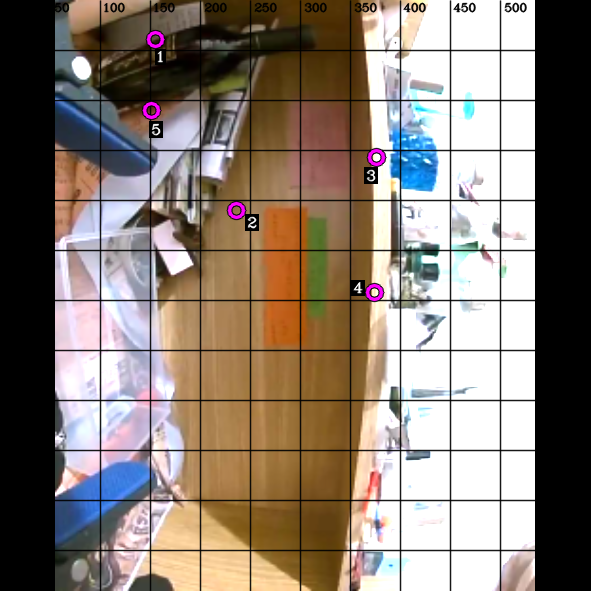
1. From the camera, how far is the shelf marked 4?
278 mm
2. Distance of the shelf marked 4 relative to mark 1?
318 mm
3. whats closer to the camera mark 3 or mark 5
mark 3
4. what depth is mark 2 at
494 mm
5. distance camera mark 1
249 mm
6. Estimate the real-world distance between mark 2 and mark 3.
277 mm
